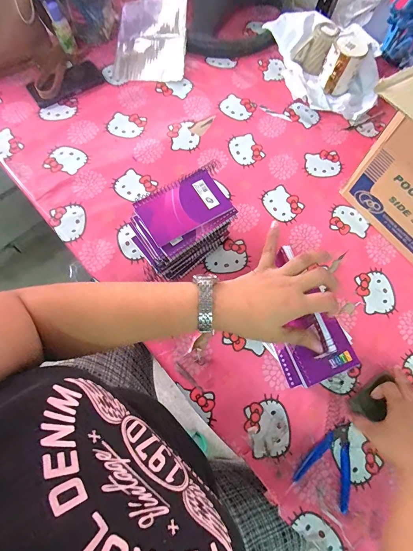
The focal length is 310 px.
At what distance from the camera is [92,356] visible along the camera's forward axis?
0.544 m

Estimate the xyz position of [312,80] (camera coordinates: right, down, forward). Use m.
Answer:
(0.259, -0.475, 0.768)

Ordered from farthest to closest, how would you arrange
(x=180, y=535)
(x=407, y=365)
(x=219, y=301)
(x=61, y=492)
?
1. (x=407, y=365)
2. (x=219, y=301)
3. (x=180, y=535)
4. (x=61, y=492)

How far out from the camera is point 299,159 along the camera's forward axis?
0.690 meters

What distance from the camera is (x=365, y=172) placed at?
584mm

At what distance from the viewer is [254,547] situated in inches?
18.84

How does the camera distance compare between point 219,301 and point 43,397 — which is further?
point 219,301

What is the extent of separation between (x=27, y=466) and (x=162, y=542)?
10.9 cm

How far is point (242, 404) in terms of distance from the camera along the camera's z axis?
51.1cm

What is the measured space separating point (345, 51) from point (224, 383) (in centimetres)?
73.8

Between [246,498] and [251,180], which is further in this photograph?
[251,180]

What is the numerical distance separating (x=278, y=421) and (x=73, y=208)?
21.13 inches

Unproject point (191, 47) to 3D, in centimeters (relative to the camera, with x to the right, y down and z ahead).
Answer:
(-3.7, -56.6, 78.0)

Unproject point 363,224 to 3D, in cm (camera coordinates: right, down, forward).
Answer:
(32.3, -10.6, 64.6)

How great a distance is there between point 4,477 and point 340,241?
61.3 centimetres

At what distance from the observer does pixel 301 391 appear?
0.520 m

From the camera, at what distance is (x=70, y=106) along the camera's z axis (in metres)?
0.708

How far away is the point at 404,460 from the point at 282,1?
1133mm

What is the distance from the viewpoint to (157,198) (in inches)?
18.69

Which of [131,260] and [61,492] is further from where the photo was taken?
[131,260]

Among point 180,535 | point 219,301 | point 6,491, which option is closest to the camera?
point 6,491

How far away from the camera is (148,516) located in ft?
0.755

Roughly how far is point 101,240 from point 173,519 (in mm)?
471
